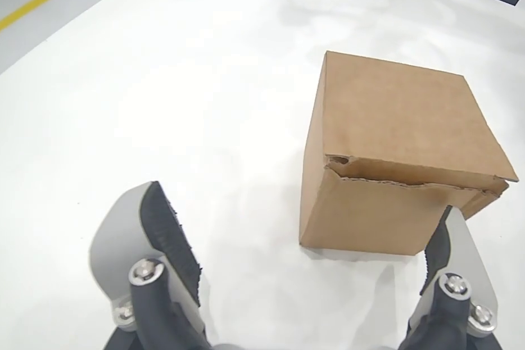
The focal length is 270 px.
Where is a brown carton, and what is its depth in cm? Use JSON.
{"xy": [400, 142], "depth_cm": 11.3}
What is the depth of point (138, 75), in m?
0.236
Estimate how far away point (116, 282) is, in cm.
7.6
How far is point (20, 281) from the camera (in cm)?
14.4
